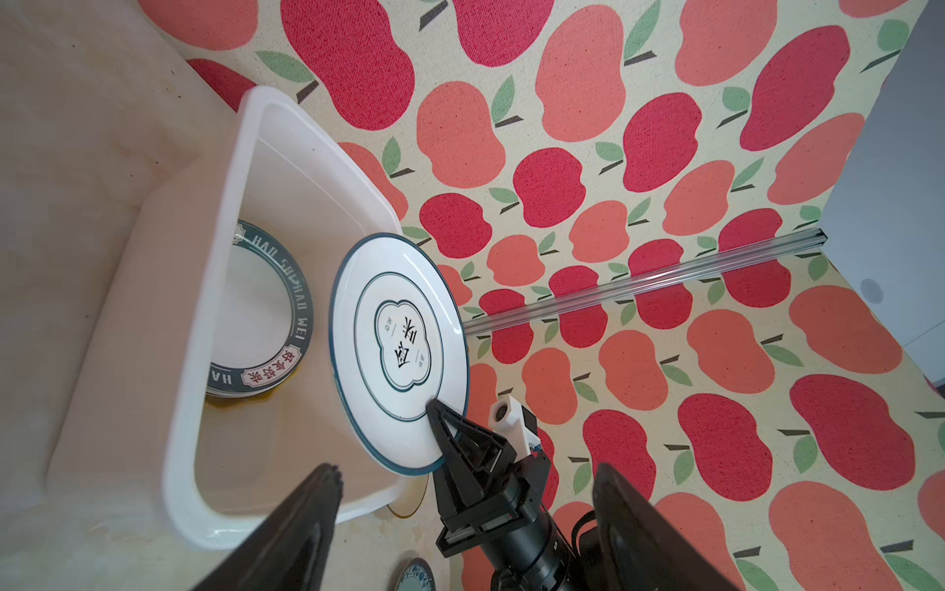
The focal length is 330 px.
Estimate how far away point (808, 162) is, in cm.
64.7
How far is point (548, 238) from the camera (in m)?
0.762
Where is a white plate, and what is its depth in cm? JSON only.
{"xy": [395, 327], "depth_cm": 27.3}
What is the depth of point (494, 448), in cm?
28.3
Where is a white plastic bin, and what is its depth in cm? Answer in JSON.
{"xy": [159, 452], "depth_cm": 16.3}
